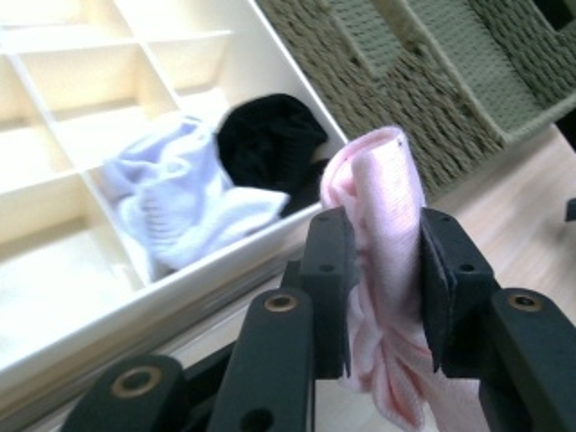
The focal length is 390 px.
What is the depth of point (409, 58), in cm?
24.0
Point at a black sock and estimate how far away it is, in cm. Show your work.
Location: (269, 135)
Endpoints: (226, 119), (309, 166)
Apparent size = sqrt((309 - 226)^2 + (166 - 119)^2) = 95 px
True size: about 5.0 cm
Depth = focal length * true size / apparent size = 390 * 5.0 / 95 = 20.5 cm
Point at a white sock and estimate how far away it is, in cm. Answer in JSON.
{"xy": [173, 204], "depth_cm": 16.0}
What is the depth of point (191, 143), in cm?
17.3
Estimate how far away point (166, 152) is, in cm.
16.5
